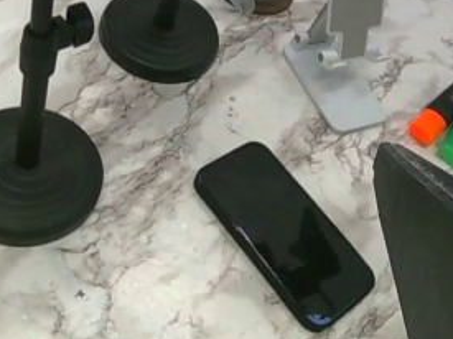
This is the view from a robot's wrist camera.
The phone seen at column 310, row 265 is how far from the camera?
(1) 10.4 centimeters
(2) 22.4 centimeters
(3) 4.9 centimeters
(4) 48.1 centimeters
4
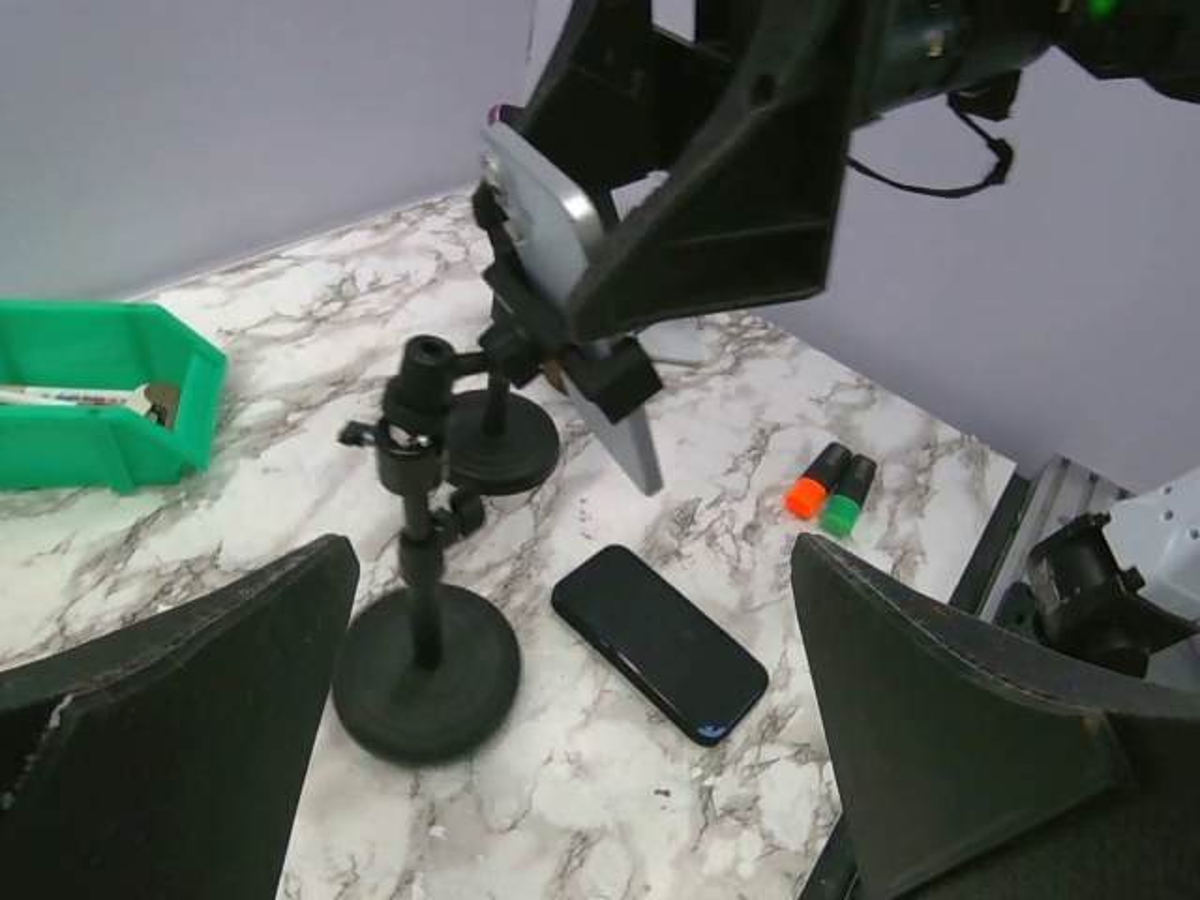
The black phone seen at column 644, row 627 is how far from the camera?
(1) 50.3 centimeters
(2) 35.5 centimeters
1
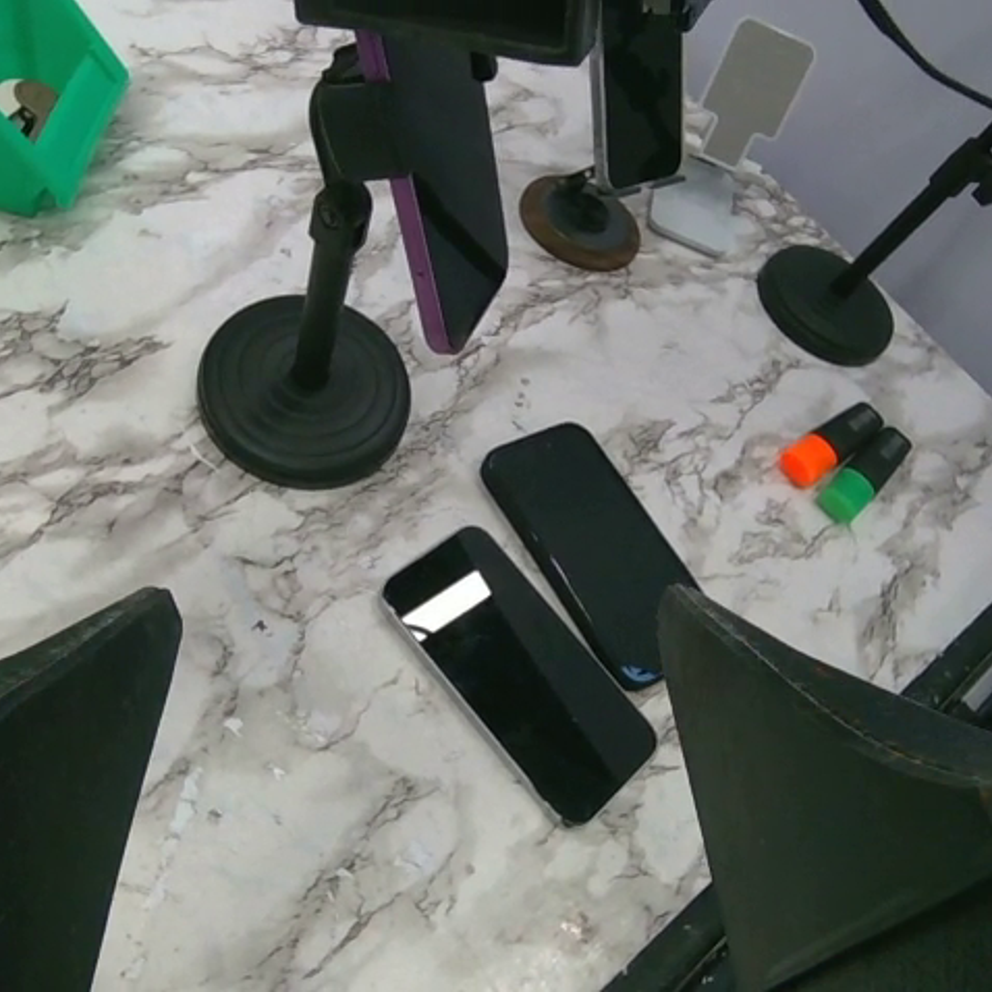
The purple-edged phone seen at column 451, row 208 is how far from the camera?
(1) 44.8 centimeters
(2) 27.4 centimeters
2
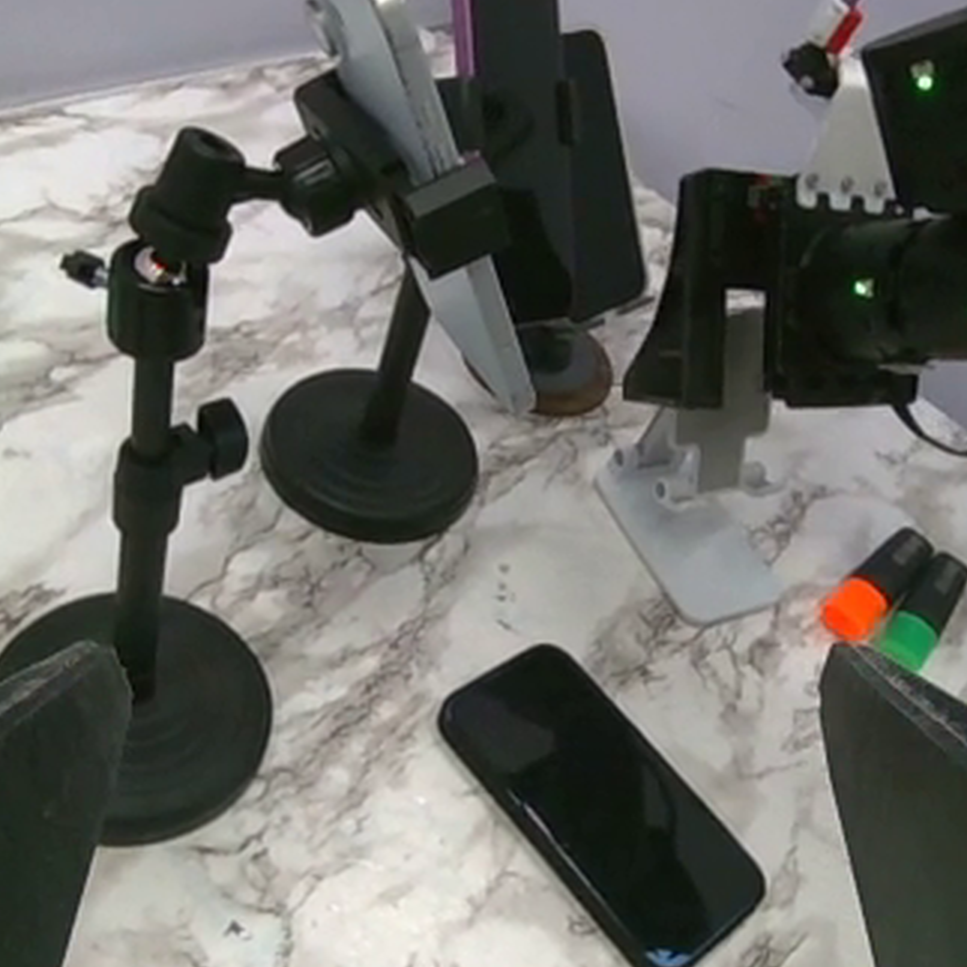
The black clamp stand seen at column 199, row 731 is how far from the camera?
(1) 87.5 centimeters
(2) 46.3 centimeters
2
